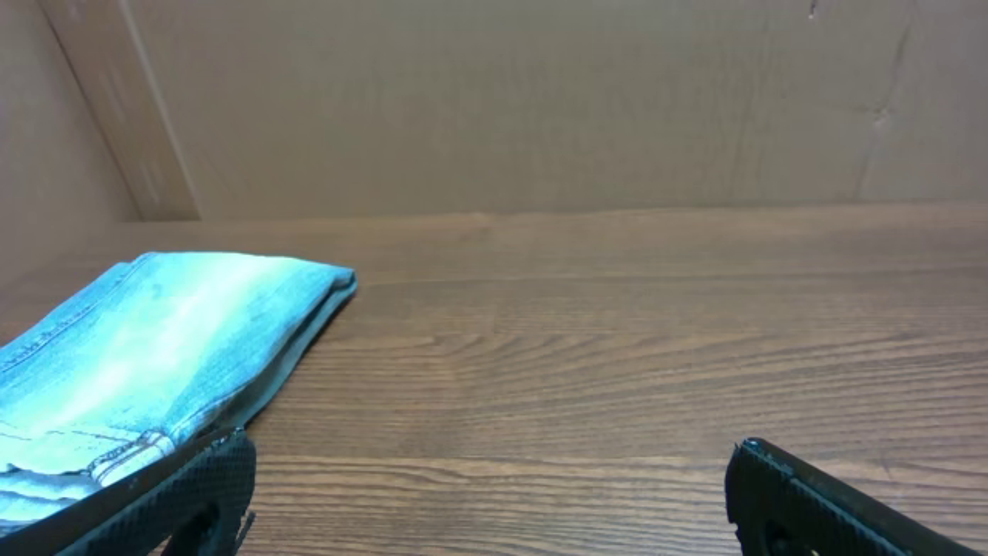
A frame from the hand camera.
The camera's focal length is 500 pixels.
> Is the pale denim on the gripper's right or left side?
Left.
> how far forward along the tool axis is the pale denim relative to the finger tips
Roughly 201 mm.
